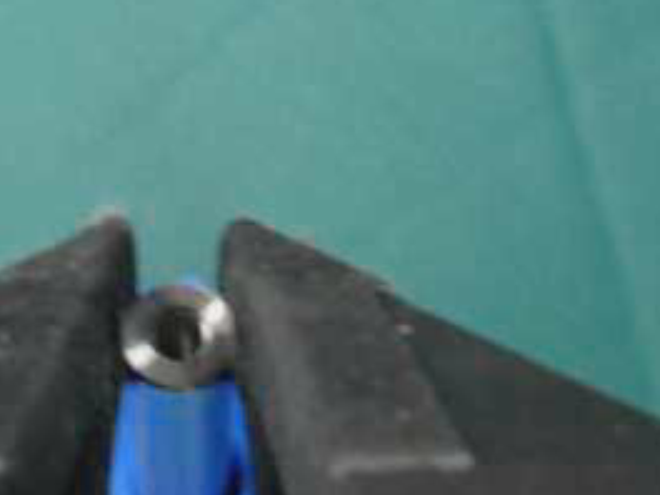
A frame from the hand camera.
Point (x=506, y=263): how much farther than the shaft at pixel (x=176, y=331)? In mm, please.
118 millimeters
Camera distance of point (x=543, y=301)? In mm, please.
265 millimeters
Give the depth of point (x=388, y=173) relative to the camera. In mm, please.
271 millimeters
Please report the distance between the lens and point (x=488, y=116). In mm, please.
279 millimeters
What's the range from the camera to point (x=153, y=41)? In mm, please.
275 millimeters
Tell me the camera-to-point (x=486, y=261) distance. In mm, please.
266 millimeters
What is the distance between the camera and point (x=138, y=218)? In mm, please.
260 millimeters
